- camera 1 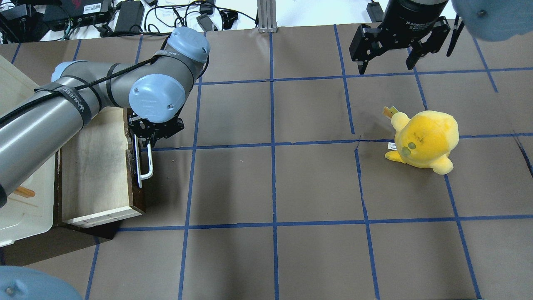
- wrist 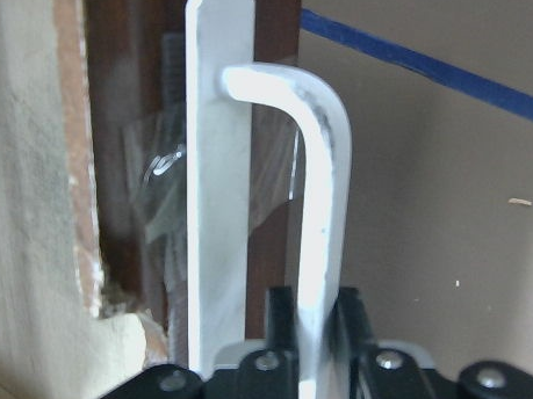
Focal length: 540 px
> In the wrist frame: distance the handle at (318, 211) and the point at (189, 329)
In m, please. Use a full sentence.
The Euclidean distance from the handle at (318, 211) to the point at (189, 329) measures 0.054 m.
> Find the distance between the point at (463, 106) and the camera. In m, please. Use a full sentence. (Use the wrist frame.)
Relative to the camera, the point at (463, 106) sits at a depth of 0.245 m.
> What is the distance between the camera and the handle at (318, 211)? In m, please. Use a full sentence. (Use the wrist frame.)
The handle at (318, 211) has a depth from the camera of 0.124 m.
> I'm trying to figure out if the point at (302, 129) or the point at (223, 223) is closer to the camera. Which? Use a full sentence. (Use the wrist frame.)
Checking the point at (302, 129) against the point at (223, 223), the one with less depth is the point at (302, 129).
